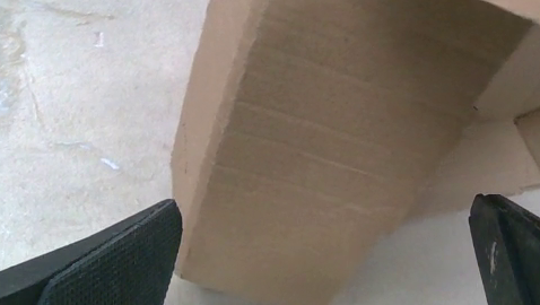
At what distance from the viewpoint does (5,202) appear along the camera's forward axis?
0.230m

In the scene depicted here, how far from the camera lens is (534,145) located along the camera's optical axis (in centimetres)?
33.6

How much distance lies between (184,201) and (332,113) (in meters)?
0.071

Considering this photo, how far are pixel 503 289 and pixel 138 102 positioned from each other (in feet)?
0.680

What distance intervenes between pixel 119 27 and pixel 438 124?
8.38 inches

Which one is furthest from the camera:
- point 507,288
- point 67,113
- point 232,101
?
point 67,113

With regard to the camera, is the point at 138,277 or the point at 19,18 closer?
the point at 138,277

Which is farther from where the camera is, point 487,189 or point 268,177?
point 487,189

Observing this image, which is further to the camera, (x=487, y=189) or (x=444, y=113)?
(x=487, y=189)

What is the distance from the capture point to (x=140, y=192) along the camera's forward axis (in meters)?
0.247

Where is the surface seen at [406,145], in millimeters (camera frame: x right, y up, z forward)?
(39, 2, 134)

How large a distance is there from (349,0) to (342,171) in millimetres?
54

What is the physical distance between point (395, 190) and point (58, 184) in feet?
0.532

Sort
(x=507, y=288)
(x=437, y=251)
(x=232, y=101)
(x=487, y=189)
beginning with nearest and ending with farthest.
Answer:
(x=507, y=288), (x=232, y=101), (x=437, y=251), (x=487, y=189)

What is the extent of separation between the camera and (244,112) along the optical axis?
0.135 m

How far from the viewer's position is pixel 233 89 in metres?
0.131

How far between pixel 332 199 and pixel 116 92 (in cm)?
15.8

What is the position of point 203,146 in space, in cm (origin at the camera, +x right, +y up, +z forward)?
(-1.9, 0.2, 15.4)

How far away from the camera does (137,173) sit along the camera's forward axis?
25.2 cm

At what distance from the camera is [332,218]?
0.158 m

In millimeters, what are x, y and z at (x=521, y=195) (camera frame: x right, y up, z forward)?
(176, -31, 318)

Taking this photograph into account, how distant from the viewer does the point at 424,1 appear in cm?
10.5

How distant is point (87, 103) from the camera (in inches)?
10.24
